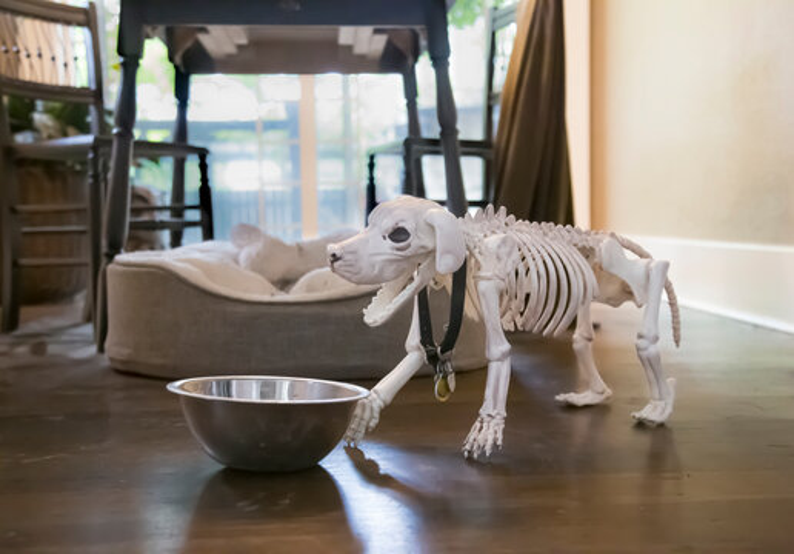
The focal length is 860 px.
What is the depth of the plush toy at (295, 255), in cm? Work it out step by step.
Opposite edges: (232, 228), (352, 235)
Real size ≈ 32.0 cm
Apparent size = sqrt((352 - 232)^2 + (235 - 228)^2) = 120 px
Depth = focal length * real size / apparent size = 860 * 32.0 / 120 = 229.3 cm
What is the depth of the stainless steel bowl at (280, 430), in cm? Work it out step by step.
Opposite edges: (170, 392), (368, 392)
Real size ≈ 23.8 cm
Apparent size = 368 - 170 = 198 px
Depth = focal length * real size / apparent size = 860 * 23.8 / 198 = 103.4 cm
